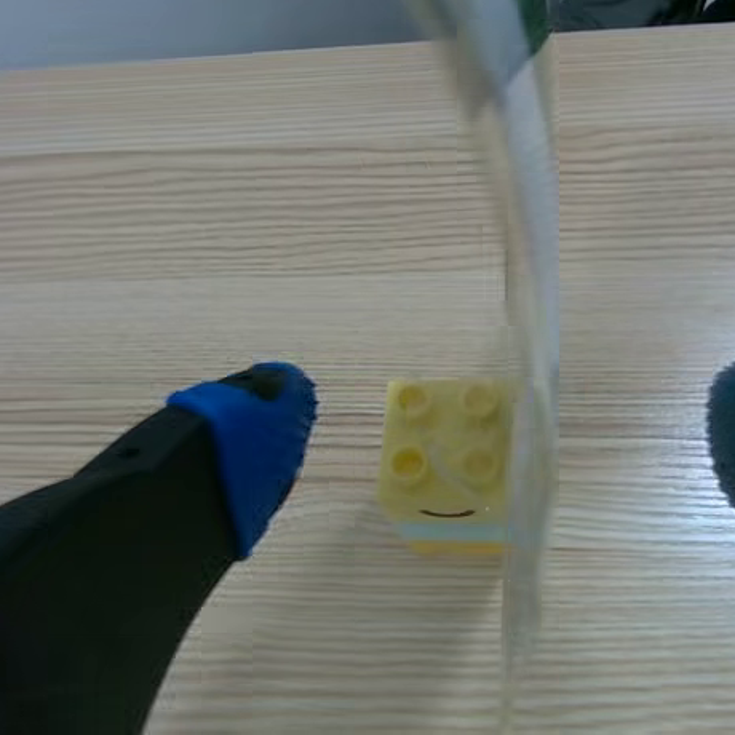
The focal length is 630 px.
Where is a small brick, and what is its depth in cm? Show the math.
Position in the image: (444, 465)
Edge pixels: (381, 461), (509, 467)
Apparent size = √((509 − 381)² + (467 − 461)²) = 128 px
Physical size ≈ 3.4 cm
Depth = focal length × physical size ÷ apparent size = 630 × 3.4 ÷ 128 = 16.7 cm
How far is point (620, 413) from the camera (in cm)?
22.2
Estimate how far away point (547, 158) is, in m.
0.294
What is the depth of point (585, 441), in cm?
21.9
